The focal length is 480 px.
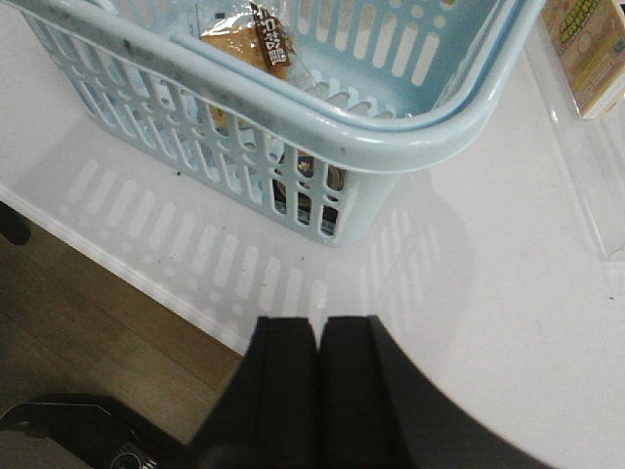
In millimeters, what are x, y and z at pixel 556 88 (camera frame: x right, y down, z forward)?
(240, -131, 471)

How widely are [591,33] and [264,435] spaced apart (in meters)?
0.48

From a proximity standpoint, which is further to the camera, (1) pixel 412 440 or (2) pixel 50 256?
(2) pixel 50 256

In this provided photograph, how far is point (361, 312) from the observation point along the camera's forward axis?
0.36 m

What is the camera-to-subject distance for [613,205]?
1.372ft

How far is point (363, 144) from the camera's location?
0.20 m

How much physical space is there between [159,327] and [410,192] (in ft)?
2.71

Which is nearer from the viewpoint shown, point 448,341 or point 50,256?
point 448,341

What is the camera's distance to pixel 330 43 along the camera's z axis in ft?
1.43

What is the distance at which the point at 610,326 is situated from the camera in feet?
1.21

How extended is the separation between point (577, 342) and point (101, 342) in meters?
0.96

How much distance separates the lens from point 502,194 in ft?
1.36

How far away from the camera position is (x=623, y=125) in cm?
45.8

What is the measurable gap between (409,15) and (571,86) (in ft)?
0.63

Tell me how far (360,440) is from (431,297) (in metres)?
0.31

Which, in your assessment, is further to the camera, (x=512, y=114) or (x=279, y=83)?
(x=512, y=114)

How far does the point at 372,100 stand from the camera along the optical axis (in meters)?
0.44

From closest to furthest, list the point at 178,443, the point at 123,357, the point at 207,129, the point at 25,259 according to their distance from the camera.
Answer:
the point at 207,129 < the point at 178,443 < the point at 123,357 < the point at 25,259

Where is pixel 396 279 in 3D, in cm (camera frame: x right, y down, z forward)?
(6.8, 4.4, 37.5)

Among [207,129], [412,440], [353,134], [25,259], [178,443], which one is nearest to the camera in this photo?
[412,440]

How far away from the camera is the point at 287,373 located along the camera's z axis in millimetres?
91

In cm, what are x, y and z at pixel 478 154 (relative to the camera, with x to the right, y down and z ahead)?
(15.1, -6.1, 43.2)

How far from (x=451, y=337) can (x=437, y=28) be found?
0.23 m
